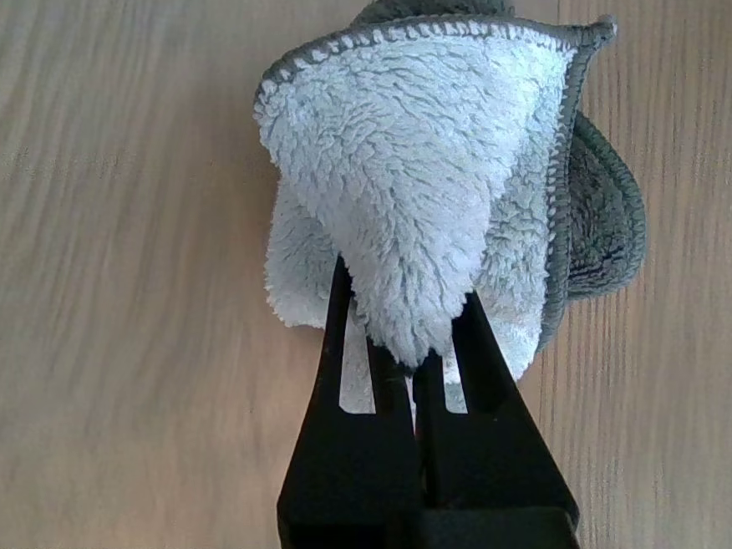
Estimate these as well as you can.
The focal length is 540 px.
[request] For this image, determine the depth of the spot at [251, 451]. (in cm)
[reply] Somewhere near 21.9 cm.
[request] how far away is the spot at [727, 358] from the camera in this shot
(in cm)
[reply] I'd say 27.1 cm.
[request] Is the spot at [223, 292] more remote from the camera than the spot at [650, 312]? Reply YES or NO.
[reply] NO
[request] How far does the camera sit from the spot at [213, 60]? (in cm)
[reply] The camera is 19.8 cm from the spot at [213, 60].
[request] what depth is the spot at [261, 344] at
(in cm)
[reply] Somewhere near 21.4 cm.
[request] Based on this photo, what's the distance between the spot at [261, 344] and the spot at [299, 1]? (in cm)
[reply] About 13.1 cm, straight-line.
